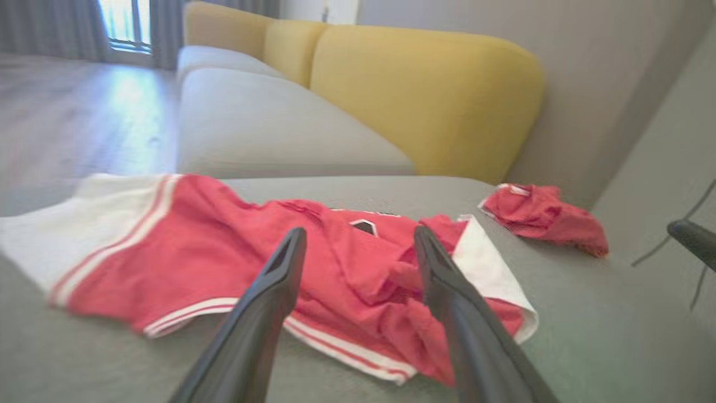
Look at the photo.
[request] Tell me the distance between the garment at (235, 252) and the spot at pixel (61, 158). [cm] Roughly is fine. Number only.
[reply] 133
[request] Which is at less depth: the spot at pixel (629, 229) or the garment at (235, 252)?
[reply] garment at (235, 252)
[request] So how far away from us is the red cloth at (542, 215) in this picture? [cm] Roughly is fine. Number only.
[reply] 37
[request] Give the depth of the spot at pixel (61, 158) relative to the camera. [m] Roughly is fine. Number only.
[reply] 1.00
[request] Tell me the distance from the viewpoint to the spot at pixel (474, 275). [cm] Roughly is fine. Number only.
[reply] 20
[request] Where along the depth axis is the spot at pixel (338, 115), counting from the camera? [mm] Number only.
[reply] 951
